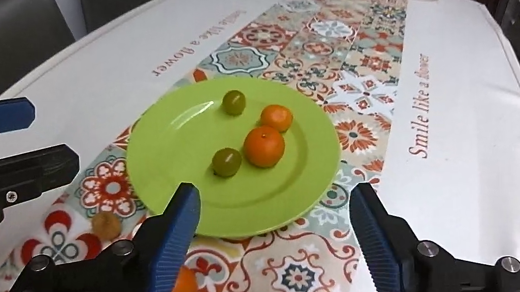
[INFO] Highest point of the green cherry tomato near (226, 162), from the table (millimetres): 30
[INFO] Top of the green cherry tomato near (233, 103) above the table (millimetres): 30
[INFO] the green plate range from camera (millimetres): 322
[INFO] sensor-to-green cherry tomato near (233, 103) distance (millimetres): 347
